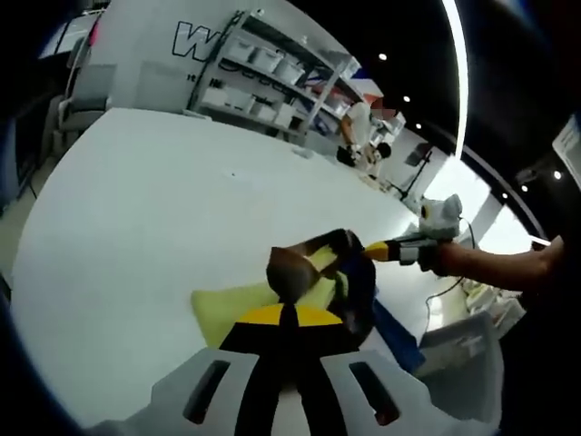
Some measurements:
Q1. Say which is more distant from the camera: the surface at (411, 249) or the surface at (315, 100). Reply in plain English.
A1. The surface at (315, 100) is more distant.

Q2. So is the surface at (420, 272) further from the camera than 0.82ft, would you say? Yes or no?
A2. Yes

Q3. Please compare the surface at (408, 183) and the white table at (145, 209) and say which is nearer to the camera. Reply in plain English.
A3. The closer one is the white table at (145, 209).

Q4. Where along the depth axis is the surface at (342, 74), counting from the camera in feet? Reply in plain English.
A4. I'd estimate 7.3ft.

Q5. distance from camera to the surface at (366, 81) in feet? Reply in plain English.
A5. It's about 10.3ft away.

